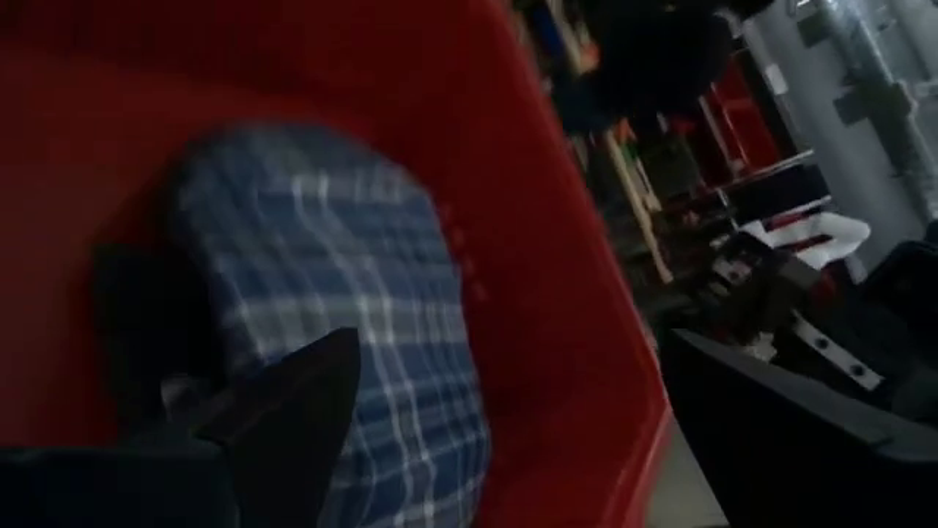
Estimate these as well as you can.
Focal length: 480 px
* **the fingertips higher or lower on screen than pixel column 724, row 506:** higher
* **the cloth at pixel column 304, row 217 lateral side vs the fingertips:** left
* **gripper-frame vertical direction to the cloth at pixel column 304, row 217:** down
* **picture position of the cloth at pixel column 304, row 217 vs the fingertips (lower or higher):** higher
